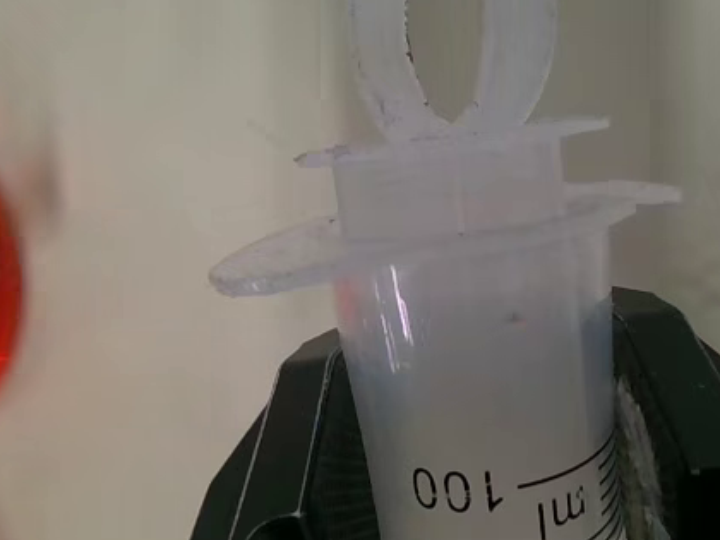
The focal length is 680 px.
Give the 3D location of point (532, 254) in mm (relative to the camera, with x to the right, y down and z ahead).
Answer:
(18, -2, 70)

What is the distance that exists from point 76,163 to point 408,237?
113 mm

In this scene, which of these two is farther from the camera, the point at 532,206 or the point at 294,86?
the point at 294,86

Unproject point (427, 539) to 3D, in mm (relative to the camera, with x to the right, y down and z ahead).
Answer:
(8, 32, 77)

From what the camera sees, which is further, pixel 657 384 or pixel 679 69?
pixel 679 69

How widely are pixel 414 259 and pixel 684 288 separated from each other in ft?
0.174

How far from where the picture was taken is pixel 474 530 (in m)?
0.075

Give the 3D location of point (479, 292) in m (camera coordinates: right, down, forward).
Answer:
(0.013, 0.002, 0.070)

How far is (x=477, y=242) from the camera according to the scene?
7.0cm

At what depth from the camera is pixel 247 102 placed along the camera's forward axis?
0.138m

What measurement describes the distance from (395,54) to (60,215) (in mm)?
114

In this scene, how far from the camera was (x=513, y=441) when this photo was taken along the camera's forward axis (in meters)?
0.073

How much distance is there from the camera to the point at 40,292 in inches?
6.39

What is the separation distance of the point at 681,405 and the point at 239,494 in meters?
0.044

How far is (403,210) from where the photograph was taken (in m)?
0.071

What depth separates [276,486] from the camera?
0.212 ft

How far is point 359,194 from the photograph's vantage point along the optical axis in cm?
7.3

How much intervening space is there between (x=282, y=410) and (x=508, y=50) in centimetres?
4.6

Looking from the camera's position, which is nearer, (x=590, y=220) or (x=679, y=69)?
(x=590, y=220)

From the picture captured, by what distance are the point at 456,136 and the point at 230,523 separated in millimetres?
44

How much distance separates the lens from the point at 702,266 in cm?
10.0
